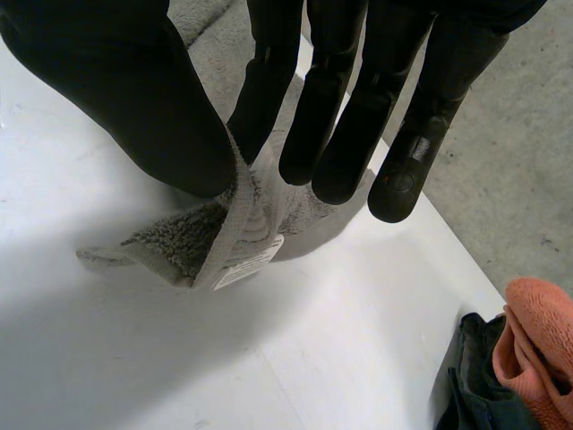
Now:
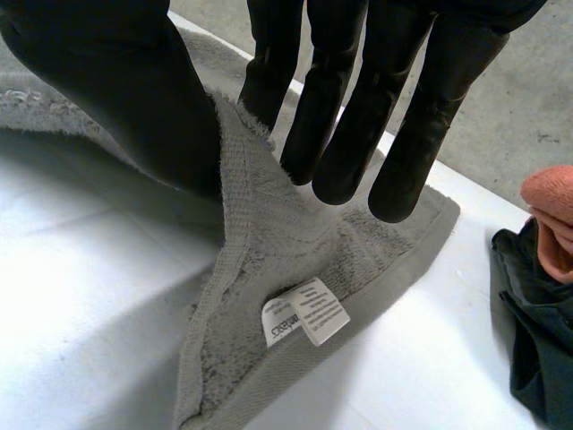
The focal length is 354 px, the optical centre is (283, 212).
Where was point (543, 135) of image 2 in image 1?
[546, 240]
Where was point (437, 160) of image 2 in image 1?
[445, 222]
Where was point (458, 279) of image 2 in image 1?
[420, 342]
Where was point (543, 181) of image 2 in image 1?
[526, 290]
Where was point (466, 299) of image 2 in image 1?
[419, 363]
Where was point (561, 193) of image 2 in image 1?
[534, 310]
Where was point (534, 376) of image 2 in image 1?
out of view
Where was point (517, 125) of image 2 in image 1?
[528, 222]
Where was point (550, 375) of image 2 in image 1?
out of view
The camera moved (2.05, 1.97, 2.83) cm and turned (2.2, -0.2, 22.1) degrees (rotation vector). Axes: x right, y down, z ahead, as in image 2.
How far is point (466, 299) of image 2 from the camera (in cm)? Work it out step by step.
Same point in image 1: (419, 363)
Lens distortion: small
With the camera's turn undone = (419, 363) rotated by (-2.2, 0.2, -22.1) degrees = (473, 315)
Shift in y = 315 − 299 = 16 px
Pixels from centre = 315 − 212 = 103 px
Depth = (focal length × move down − pixels from centre × move ahead) / shift = (354 × 1.97 − 103 × 2.83) / 16 = (697.38 − 291.49) / 16 = 405.89 / 16 = 25.4 cm
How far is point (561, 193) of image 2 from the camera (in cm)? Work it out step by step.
Same point in image 1: (534, 310)
Lens distortion: small
With the camera's turn undone = (534, 310) rotated by (-2.2, 0.2, -22.1) degrees = (559, 221)
Shift in y = 221 − 193 = 28 px
Pixels from centre = 221 − 212 = 9 px
Depth = (focal length × move down − pixels from centre × move ahead) / shift = (354 × 1.97 − 9 × 2.83) / 28 = (697.38 − 25.47) / 28 = 671.91 / 28 = 24.0 cm
